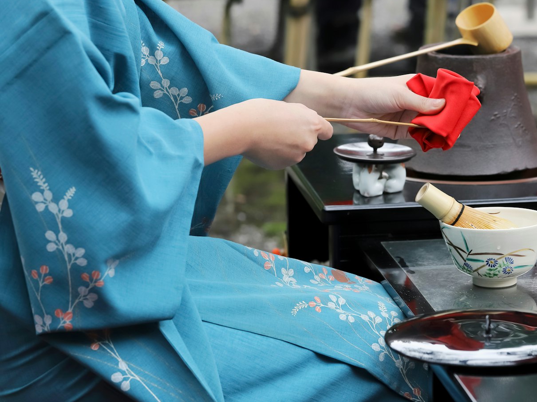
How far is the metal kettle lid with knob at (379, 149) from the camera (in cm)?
310.2
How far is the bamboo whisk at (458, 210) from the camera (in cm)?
285.2
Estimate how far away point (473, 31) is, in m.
3.187
